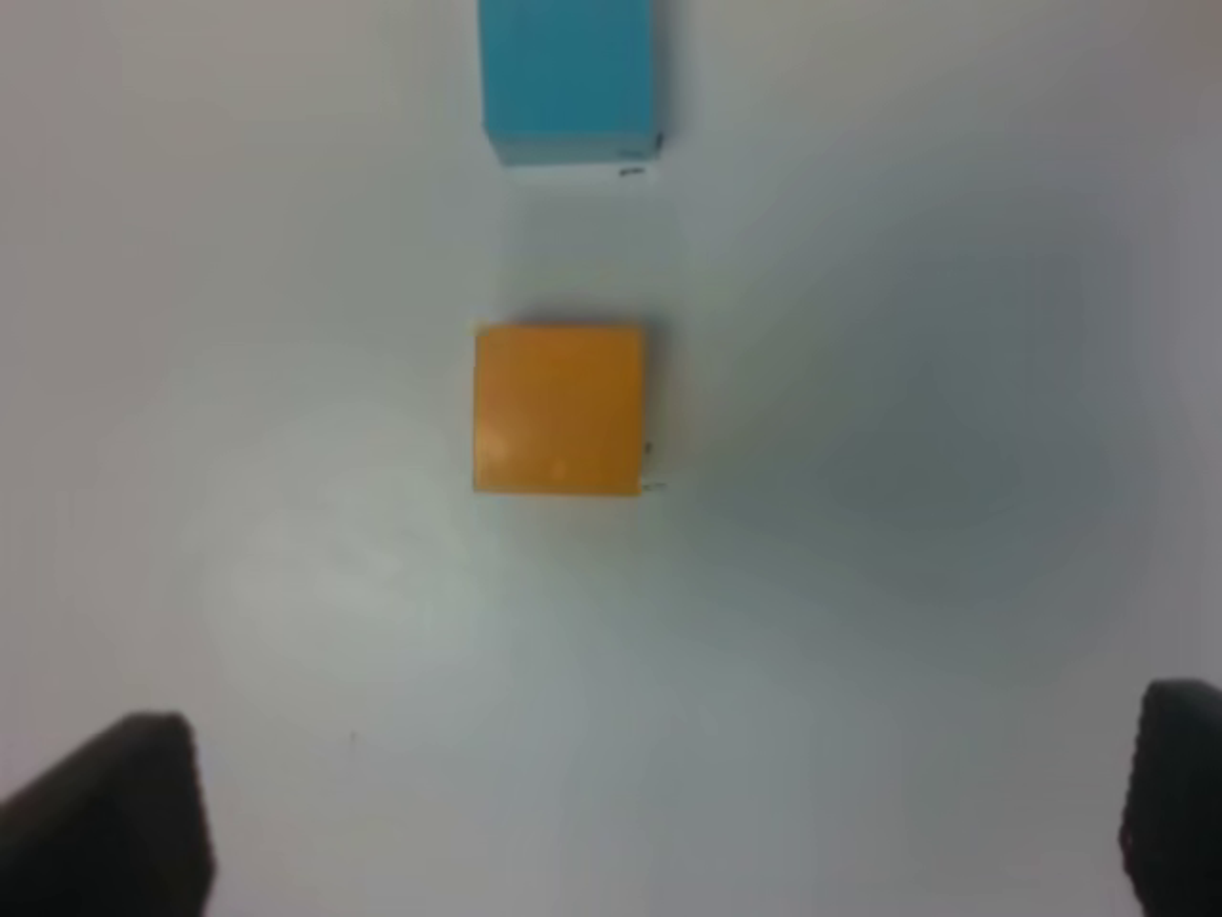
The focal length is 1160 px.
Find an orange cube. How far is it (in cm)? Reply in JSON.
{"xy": [558, 405], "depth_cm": 28.3}
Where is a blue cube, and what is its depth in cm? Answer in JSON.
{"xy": [566, 77], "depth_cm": 28.0}
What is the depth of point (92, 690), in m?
0.327
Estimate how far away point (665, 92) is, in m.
0.321
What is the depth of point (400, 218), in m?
0.322
